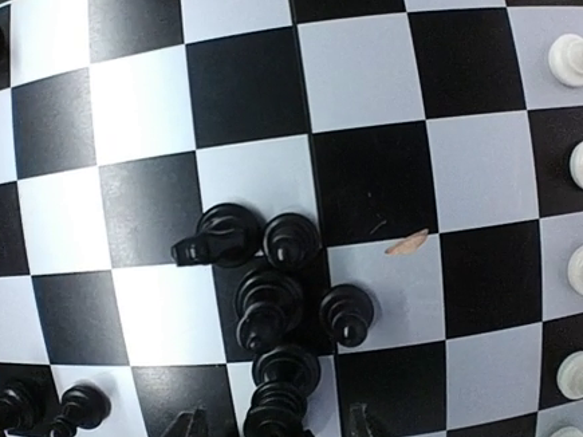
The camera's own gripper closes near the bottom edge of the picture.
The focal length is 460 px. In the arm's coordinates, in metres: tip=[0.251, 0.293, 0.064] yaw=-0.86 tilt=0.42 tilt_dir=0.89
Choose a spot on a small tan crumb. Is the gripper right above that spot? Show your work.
Small tan crumb: pixel (412, 244)
Spot straight below the gripper: (283, 398)
Gap right in the image ≈ 0.034 m
Gap up in the image ≈ 0.038 m
Image right, in the arm's axes = (cos(yaw), sin(yaw)) = (cos(-0.86), sin(-0.86)) = (0.652, -0.758)
Image up, in the arm's axes = (-sin(yaw), cos(yaw)) = (0.758, 0.652)
Move = gap right · image right + gap up · image up = 0.034 · (0.652, -0.758) + 0.038 · (0.758, 0.652) = (0.051, -0.001) m
New position = tip + move = (0.251, 0.293) + (0.051, -0.001) = (0.302, 0.292) m
Length of the move = √(0.051² + (-0.001)²) = 0.051 m
Lined up (within 0.02 m)? 0.051 ≥ 0.02, so no
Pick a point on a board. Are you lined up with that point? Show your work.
Board: pixel (329, 56)
Spot straight below the gripper: (283, 398)
Gap right in the image ≈ 0.012 m
Gap up in the image ≈ 0.090 m
Image right, in the arm's axes = (cos(yaw), sin(yaw)) = (cos(-0.86), sin(-0.86)) = (0.652, -0.758)
Image up, in the arm's axes = (-sin(yaw), cos(yaw)) = (0.758, 0.652)
Move = gap right · image right + gap up · image up = 0.012 · (0.652, -0.758) + 0.090 · (0.758, 0.652) = (0.076, 0.050) m
New position = tip + move = (0.251, 0.293) + (0.076, 0.050) = (0.327, 0.343) m
Length of the move = √(0.076² + 0.050²) = 0.091 m
Lined up (within 0.02 m)? 0.091 ≥ 0.02, so no
